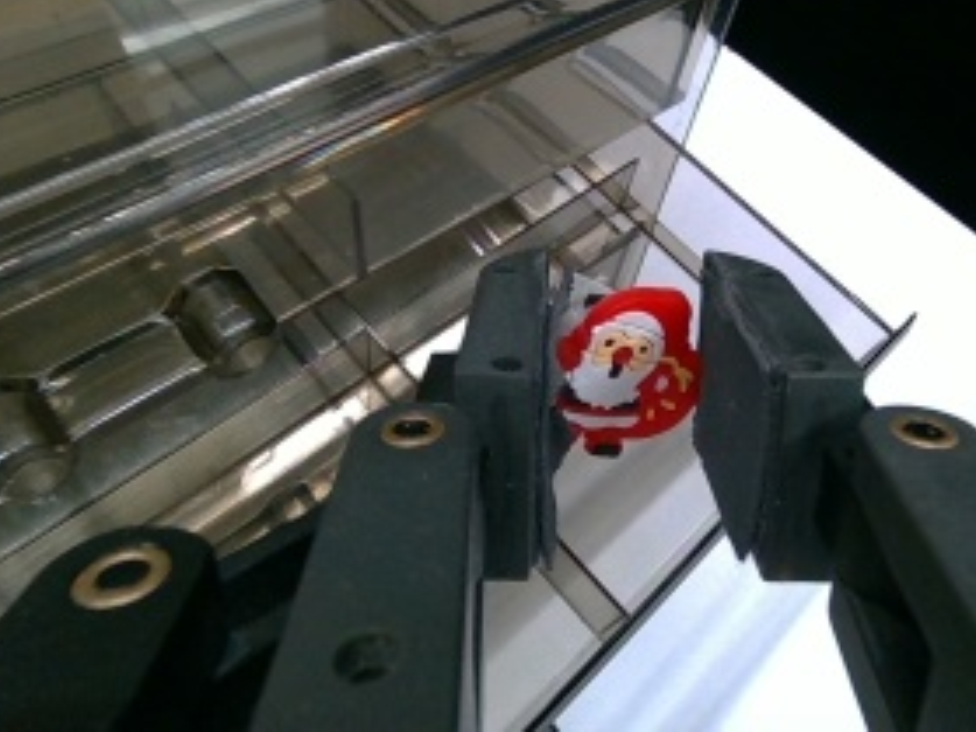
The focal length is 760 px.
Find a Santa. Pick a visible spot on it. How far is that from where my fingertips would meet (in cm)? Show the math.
Where the fingertips would meet: pixel (646, 355), depth ≈ 11.2 cm
Santa: pixel (624, 355), depth ≈ 10.3 cm
Forward = object depth − fingertip depth = 10.3 − 11.2 = -0.9 cm
Right of the fingertips ≈ -0.4 cm
Down from the fingertips ≈ -0.1 cm
Total distance = √(forward² + right² + down²) = √((-0.9)² + (-0.4)² + (-0.1)²) = 1.0 cm
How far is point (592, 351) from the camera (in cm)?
10.2
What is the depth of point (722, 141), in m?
0.267
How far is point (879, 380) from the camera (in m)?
0.217
